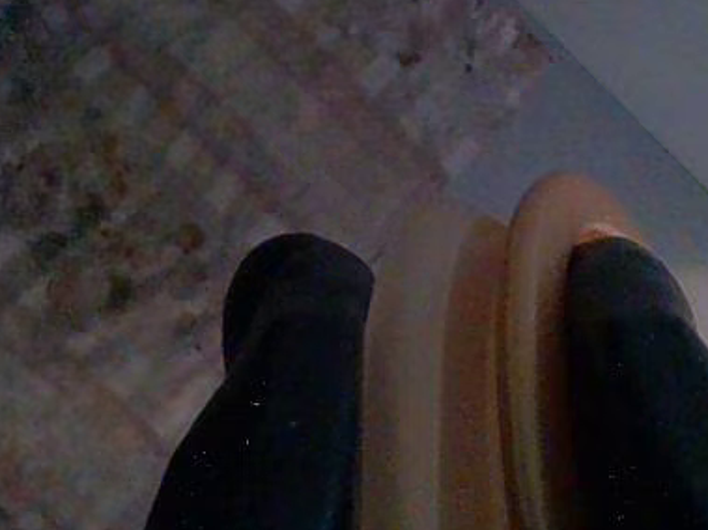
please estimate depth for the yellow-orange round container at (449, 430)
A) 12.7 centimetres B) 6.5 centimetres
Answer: B
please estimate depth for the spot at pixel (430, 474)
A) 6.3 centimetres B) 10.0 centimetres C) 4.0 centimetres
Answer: A
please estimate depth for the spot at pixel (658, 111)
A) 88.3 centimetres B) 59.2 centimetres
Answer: B
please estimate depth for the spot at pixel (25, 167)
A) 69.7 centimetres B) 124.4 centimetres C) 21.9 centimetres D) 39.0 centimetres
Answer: A
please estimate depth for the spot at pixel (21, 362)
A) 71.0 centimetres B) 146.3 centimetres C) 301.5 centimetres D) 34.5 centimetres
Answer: A
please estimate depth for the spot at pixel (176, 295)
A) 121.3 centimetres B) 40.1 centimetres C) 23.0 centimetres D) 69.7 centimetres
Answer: D
